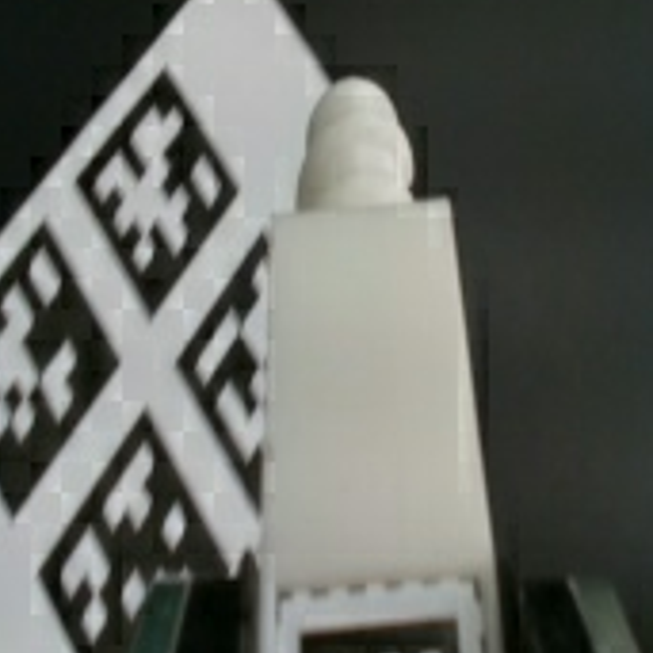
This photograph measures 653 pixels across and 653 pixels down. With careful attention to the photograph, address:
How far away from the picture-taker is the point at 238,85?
27.0 cm

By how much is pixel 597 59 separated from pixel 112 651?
26.0cm

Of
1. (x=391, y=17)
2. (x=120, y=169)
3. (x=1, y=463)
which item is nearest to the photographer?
(x=1, y=463)

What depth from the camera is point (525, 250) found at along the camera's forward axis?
0.264 m

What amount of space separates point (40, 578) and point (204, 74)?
0.133 meters

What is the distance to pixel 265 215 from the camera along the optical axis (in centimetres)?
25.6

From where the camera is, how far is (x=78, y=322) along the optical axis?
23.8 centimetres

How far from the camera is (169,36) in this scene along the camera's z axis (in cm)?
27.2

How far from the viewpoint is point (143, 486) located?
0.226 meters

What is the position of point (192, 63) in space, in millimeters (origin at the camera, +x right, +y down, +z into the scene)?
(-60, -66, 270)

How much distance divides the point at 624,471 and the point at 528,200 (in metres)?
0.076

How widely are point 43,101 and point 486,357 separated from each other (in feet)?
0.645

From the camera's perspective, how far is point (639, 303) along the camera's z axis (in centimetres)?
26.3

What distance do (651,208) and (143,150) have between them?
0.750 ft

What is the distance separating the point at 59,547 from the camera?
21.9cm

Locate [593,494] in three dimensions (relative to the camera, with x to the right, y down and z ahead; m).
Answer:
(0.108, 0.038, 0.242)

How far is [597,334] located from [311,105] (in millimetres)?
137

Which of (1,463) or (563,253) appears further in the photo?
(563,253)

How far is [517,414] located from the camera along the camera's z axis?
246 mm

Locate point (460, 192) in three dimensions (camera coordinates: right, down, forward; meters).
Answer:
(0.060, -0.034, 0.267)

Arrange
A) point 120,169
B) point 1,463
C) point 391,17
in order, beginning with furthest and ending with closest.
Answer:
point 391,17 > point 120,169 > point 1,463

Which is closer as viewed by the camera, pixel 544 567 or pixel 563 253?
pixel 544 567
